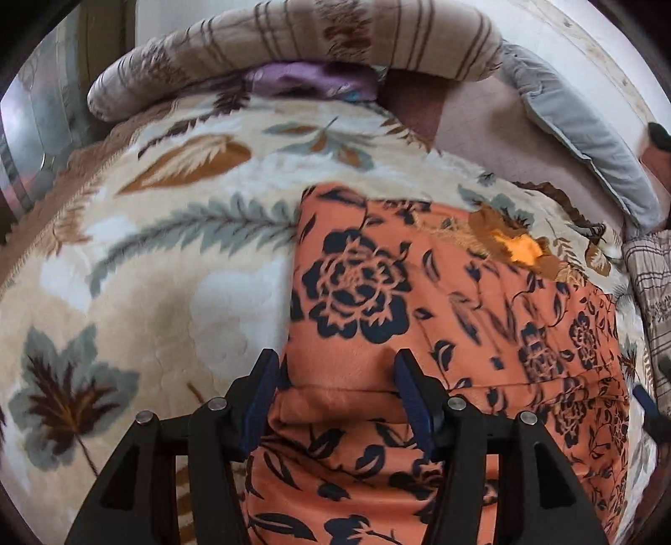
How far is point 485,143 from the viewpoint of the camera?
35.7 centimetres

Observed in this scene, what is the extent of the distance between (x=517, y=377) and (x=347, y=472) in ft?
0.453

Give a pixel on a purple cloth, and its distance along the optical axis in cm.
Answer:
(309, 79), 28.2 cm

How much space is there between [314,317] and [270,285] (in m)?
0.055

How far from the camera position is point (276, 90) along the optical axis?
1.003ft

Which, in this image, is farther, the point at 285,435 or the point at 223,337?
the point at 223,337

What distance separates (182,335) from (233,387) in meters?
0.083

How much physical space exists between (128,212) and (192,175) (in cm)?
8.0

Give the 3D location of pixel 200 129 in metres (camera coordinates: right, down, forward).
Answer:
(-0.195, -0.230, 0.284)

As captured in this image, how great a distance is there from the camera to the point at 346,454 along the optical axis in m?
0.107

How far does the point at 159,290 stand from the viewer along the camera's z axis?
15.5cm

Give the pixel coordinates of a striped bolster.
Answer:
[294,46]

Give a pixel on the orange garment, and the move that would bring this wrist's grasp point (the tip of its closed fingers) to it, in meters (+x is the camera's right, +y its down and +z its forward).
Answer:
(441, 319), offset (0.070, -0.014, 0.028)

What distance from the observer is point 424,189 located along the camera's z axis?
0.948 ft

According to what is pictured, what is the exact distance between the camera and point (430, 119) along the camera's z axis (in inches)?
14.23

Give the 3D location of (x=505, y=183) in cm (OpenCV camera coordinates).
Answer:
(30.8, -18.9, 36.2)

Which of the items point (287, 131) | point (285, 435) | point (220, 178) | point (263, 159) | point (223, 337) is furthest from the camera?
point (287, 131)

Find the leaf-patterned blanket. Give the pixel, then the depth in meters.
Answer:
[138,267], 0.161 meters

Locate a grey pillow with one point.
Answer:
(588, 138)

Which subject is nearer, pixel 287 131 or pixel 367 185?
pixel 367 185

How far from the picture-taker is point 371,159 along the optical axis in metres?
0.303

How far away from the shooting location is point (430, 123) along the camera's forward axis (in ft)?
1.201
